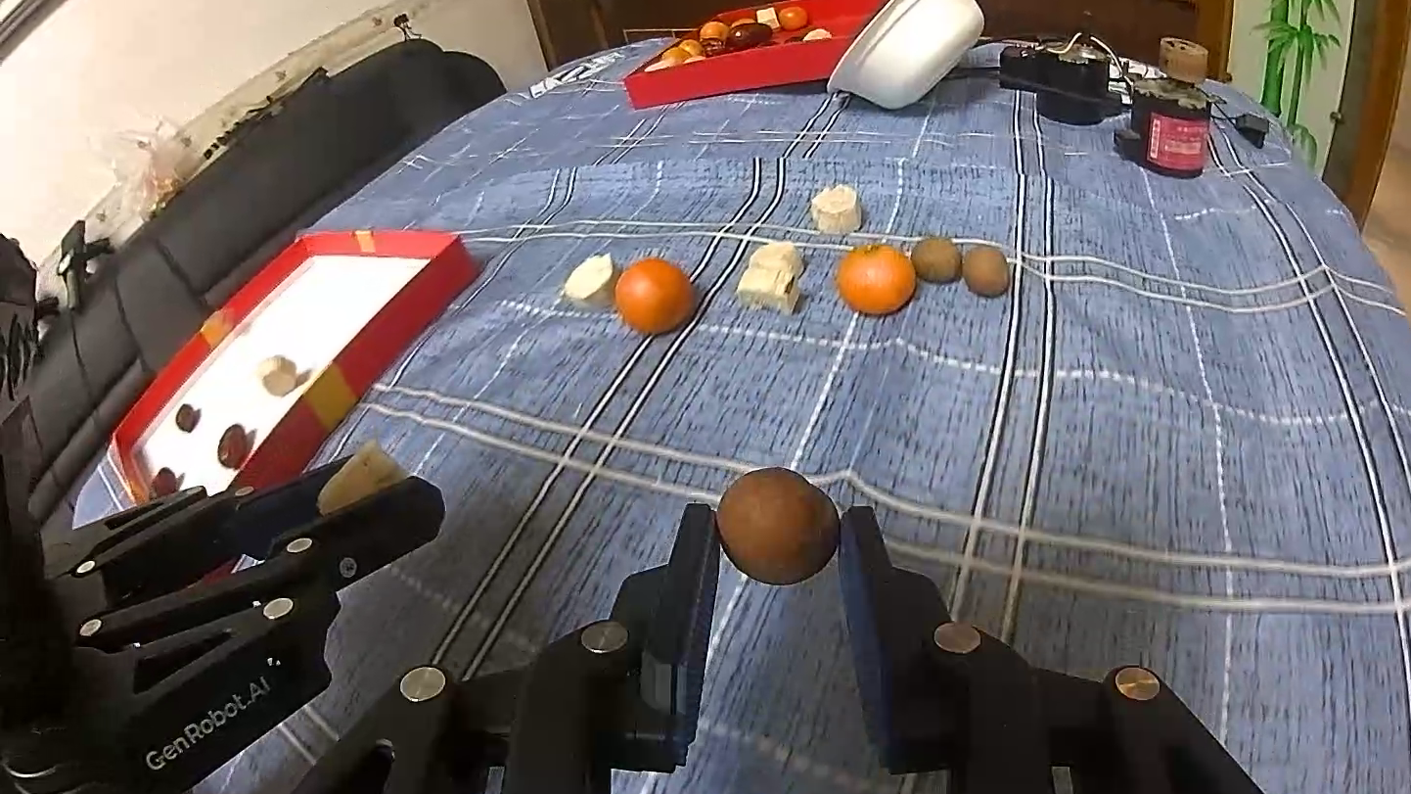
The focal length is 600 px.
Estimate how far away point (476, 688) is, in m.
0.069
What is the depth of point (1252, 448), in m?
0.166
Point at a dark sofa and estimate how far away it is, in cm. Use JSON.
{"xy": [295, 156], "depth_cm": 92.7}
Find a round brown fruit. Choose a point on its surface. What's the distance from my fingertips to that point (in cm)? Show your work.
Where the fingertips would meet: pixel (779, 548), depth: about 12.9 cm
Round brown fruit: pixel (779, 539), depth: about 10.5 cm
Ahead = object depth - fingertip depth = 10.5 - 12.9 = -2.4 cm
Right of the fingertips: about 0.0 cm
Down from the fingertips: about -0.8 cm
Straight-line distance = sqrt(ahead^2 + right^2 + down^2) = sqrt((-2.4)^2 + 0.0^2 + (-0.8)^2) = 2.5 cm
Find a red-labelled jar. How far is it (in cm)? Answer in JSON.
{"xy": [1173, 131], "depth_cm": 29.3}
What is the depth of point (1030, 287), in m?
0.249
